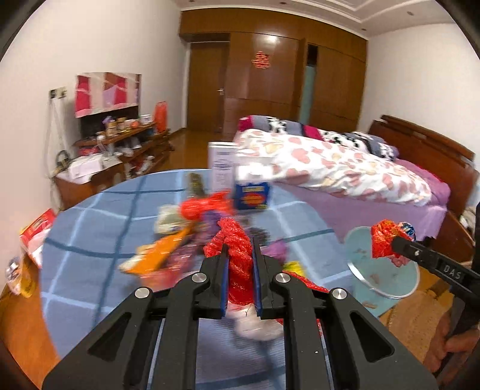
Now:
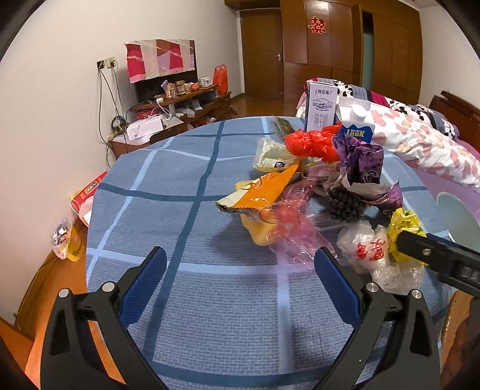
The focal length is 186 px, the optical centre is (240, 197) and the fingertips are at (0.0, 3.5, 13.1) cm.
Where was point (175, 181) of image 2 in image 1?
[99, 238]
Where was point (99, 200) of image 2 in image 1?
[46, 253]
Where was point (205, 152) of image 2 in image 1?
[124, 211]
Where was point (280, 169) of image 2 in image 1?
[176, 231]
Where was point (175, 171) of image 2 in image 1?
[100, 229]
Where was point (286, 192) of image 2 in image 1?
[173, 257]
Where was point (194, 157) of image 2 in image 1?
[115, 216]
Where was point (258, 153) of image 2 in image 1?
[157, 220]
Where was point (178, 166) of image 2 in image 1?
[102, 225]
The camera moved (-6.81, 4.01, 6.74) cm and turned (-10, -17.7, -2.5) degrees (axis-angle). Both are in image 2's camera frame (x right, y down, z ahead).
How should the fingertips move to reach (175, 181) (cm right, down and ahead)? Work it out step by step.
In image 1: (99, 238)
Lens distortion: too large to triangulate
Depth ≈ 27.1 cm
Right of the camera ≈ -9.9 cm
Down from the camera ≈ -2.5 cm
Offset = (right, down, depth) − fingertips = (-9.9, -2.5, 27.1) − (0.0, 3.5, 13.1) = (-9.9, -6.0, 14.0) cm
Between the fingers? no
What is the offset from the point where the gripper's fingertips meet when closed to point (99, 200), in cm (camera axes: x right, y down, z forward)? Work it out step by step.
In image 1: (46, 253)
Lens distortion: too large to triangulate
Depth ≈ 22.1 cm
Right of the camera ≈ -21.3 cm
Down from the camera ≈ 0.5 cm
Offset = (right, down, depth) − fingertips = (-21.3, 0.5, 22.1) − (0.0, 3.5, 13.1) = (-21.3, -3.0, 9.0) cm
Between the fingers? no
